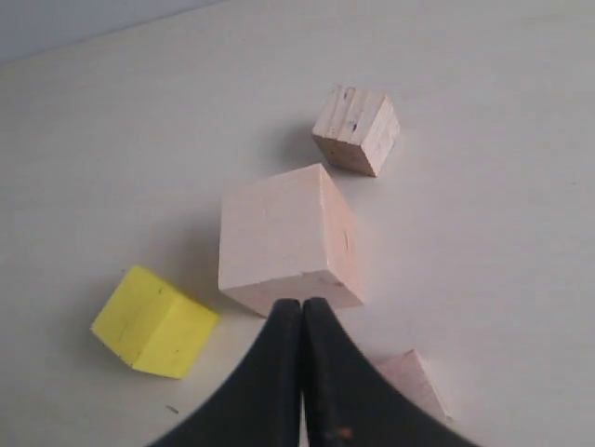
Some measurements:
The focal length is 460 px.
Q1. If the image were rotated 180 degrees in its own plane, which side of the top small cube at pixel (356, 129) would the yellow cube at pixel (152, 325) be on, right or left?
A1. right

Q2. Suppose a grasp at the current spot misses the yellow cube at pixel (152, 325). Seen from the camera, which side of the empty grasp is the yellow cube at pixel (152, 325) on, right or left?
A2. left

